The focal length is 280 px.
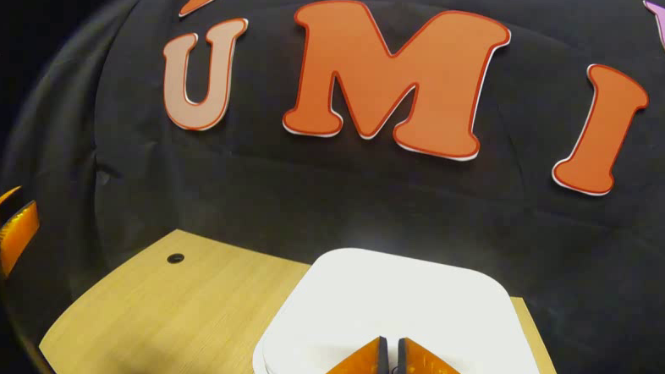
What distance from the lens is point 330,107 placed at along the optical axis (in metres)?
0.457

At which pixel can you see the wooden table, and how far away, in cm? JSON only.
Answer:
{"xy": [177, 321], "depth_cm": 37.0}

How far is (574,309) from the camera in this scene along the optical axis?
0.384 m

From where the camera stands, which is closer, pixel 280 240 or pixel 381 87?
pixel 381 87

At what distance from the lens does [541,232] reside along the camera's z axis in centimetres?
41.4

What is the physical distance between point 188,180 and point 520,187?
77.4 centimetres

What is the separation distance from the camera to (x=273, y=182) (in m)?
0.571

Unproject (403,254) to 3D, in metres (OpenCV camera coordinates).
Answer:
(0.146, 0.160, 0.541)

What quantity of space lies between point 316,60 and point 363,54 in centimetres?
8.3

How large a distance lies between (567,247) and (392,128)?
45.9 cm

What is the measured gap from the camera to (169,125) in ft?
2.039

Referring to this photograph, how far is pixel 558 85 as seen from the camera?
0.308 meters

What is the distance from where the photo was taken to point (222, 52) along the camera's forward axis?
0.485 m

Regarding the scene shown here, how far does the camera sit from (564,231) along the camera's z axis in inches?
15.41

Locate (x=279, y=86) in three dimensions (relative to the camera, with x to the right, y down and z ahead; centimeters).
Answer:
(-10.6, -21.4, 47.7)

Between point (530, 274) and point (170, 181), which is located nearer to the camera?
point (530, 274)

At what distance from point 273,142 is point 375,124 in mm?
206
